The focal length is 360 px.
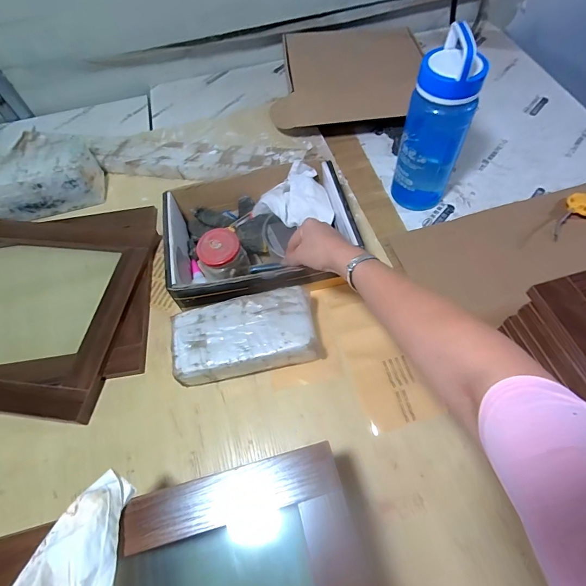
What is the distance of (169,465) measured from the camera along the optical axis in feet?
1.613

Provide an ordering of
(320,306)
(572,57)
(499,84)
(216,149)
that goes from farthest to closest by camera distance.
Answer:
1. (572,57)
2. (499,84)
3. (216,149)
4. (320,306)

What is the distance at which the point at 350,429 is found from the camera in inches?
19.53

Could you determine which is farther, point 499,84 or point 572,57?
point 572,57

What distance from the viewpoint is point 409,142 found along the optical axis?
2.007 feet

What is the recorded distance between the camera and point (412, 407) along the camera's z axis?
0.502m

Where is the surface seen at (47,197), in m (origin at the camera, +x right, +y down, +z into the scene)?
(-0.488, -0.189, 0.709)

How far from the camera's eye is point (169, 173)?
77.0 centimetres

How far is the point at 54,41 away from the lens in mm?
837

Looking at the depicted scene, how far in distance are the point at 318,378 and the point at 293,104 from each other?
628mm

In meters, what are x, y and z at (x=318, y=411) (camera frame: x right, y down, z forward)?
(0.037, 0.170, 0.515)

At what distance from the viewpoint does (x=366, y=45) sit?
808 mm

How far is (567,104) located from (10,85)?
138.0cm

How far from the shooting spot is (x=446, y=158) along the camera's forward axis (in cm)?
62.8

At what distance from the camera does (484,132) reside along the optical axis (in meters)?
0.812

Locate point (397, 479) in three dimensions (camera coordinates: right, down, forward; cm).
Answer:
(13.4, 24.0, 45.9)

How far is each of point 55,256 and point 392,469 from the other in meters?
0.690

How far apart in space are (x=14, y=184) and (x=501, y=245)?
92.2 cm

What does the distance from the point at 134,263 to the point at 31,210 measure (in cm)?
28.3

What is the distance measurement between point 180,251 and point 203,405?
0.246 metres

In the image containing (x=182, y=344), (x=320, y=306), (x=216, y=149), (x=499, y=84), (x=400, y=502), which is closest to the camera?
(x=400, y=502)

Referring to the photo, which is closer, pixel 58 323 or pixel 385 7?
pixel 58 323
